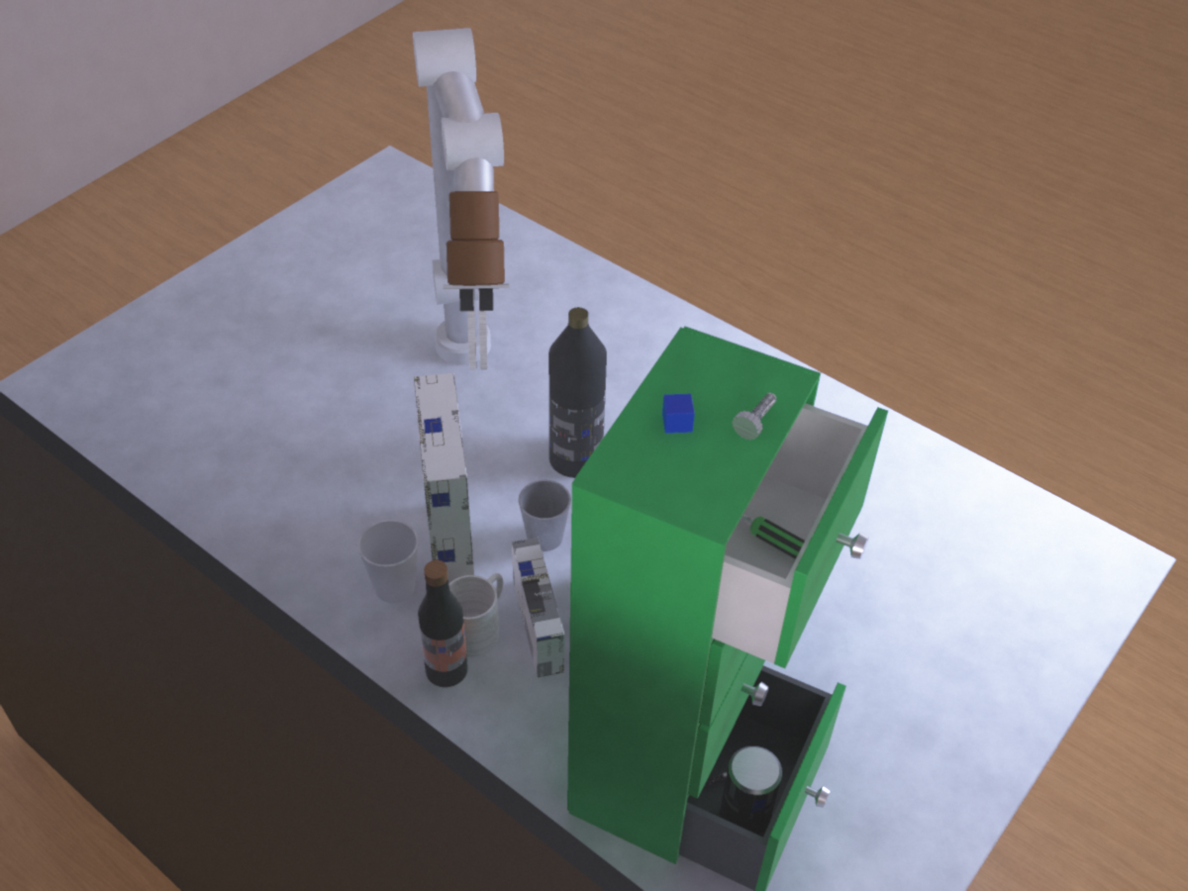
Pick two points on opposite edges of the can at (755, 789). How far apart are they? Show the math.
Actual size ≈ 6.4 cm
Opposite edges: (725, 782), (777, 795)
Size in pixels = √((777 − 725)² + (795 − 782)²) = 54 px
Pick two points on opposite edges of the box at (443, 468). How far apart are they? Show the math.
Actual size ≈ 29.0 cm
Opposite edges: (435, 375), (454, 578)
Size in pixels = √((454 − 435)² + (578 − 375)²) = 204 px
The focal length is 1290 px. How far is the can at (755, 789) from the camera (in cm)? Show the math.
Distance = focal length × actual size / size in pixels = 1290 × 6.4 / 54 = 152.9 cm
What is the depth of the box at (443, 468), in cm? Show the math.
Distance = focal length × actual size / size in pixels = 1290 × 29.0 / 204 = 183.4 cm
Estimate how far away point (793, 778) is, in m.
1.581
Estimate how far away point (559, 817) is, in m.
1.678
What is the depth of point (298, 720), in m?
1.310
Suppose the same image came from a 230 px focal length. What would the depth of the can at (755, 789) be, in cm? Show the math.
Distance = focal length × actual size / size in pixels = 230 × 6.4 / 54 = 27.3 cm
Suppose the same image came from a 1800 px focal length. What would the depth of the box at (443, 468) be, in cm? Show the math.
Distance = focal length × actual size / size in pixels = 1800 × 29.0 / 204 = 255.9 cm
